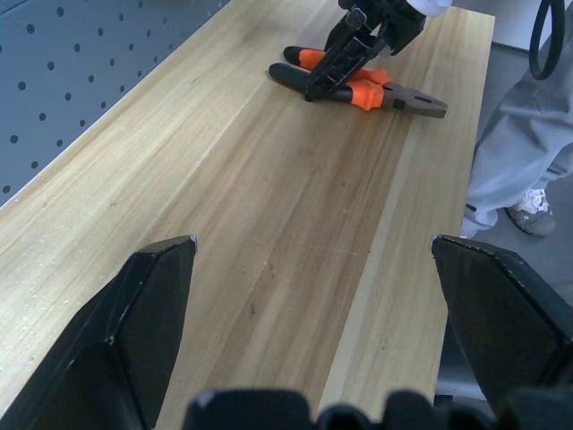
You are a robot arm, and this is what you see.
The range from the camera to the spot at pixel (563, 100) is 67.7 centimeters.
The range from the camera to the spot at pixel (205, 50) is 32.9 centimeters.
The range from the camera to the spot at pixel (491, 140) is 80.3 centimeters.
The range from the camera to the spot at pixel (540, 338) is 6.3 centimeters.
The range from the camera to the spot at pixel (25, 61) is 22.4 centimeters.
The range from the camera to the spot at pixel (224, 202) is 23.7 centimeters.
